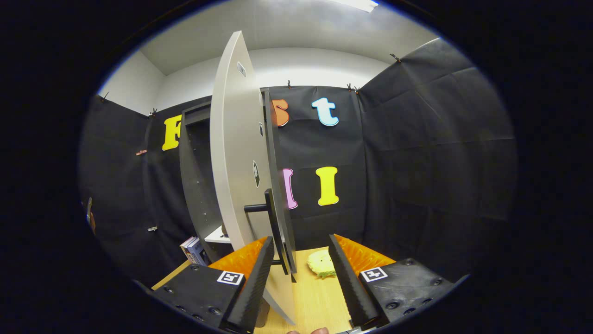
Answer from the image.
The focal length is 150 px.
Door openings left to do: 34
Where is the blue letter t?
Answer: The blue letter t is on the black cloth, above the yellow letter I.
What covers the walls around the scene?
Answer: The walls are covered with black cloth.
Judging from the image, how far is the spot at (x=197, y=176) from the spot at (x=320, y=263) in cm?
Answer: 76.9
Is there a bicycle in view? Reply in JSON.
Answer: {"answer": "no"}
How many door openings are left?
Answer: There are 34 door openings left to do.
